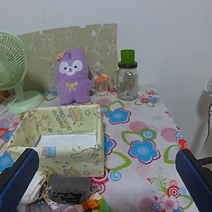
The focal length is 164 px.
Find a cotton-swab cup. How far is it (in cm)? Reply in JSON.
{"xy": [102, 83], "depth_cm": 64.4}
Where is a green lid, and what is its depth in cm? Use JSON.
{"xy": [127, 56], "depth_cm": 54.6}
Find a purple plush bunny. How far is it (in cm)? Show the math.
Position in the image: (73, 81)
Edge pixels: (57, 81), (88, 74)
Size in the image = sqrt((88 - 57)**2 + (81 - 74)**2) = 32 px
Actual size ~ 12.5 cm
Distance = focal length * actual size / size in the image = 164 * 12.5 / 32 = 64.1 cm
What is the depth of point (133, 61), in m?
0.558
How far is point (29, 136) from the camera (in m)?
0.373
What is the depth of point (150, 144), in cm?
40.7
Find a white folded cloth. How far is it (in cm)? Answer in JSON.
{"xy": [33, 188], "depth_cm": 24.5}
